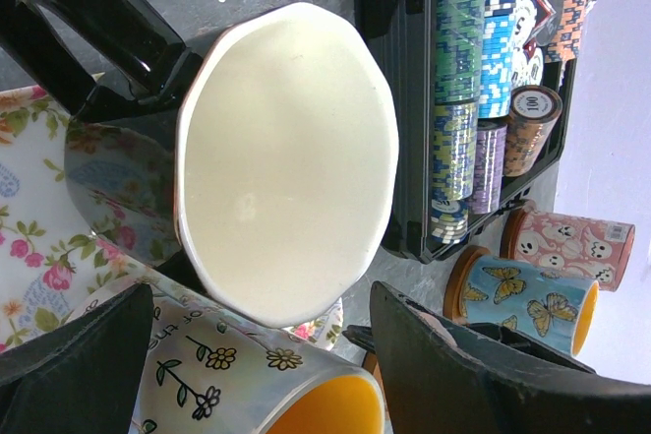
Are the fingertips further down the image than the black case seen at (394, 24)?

yes

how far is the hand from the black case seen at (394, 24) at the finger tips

20.8 cm

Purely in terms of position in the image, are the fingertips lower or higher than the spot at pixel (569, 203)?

lower

